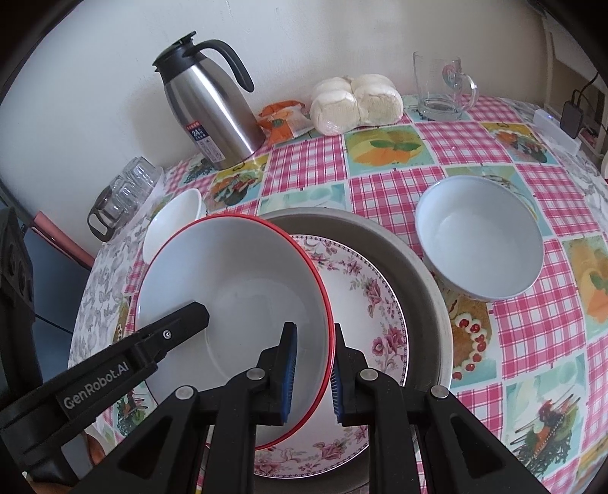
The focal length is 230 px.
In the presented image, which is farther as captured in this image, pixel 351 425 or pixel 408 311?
pixel 408 311

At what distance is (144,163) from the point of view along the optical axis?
46.2 centimetres

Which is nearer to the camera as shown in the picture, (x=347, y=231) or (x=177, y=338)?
(x=177, y=338)

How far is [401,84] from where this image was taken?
1.179 ft

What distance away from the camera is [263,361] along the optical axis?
88mm

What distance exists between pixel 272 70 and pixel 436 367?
0.56 m

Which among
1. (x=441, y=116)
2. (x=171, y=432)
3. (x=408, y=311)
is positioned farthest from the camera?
(x=441, y=116)

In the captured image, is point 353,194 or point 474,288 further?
point 353,194

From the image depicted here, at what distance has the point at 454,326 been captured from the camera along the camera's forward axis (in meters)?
0.16

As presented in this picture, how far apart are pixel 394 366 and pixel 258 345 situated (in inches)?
3.43

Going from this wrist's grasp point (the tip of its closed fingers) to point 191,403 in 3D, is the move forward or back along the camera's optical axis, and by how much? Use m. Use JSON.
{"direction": "back", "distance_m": 0.071}

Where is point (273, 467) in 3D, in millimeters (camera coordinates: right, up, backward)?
(-22, -127, -107)

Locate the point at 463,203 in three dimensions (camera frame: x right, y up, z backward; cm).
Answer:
(13.8, 5.7, -16.8)

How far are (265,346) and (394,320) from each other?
0.274ft

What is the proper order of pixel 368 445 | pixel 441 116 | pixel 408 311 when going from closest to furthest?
pixel 368 445, pixel 408 311, pixel 441 116

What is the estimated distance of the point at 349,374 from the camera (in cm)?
7.8

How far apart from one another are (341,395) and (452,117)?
1.383 feet

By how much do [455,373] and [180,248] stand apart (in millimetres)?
214

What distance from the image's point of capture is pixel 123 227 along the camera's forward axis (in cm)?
47.0

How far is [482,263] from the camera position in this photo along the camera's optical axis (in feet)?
0.50

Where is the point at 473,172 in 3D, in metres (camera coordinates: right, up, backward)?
(0.204, 0.118, -0.218)

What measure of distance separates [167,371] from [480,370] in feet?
0.73

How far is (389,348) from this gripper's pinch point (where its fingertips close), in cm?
5.2

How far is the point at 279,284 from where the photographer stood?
0.15 m

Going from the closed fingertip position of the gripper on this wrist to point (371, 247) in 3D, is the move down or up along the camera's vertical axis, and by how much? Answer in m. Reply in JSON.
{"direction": "up", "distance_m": 0.051}

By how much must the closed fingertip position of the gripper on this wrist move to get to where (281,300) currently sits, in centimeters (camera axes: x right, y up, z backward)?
(-1.8, 1.5, -1.9)

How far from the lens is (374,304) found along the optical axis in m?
0.15
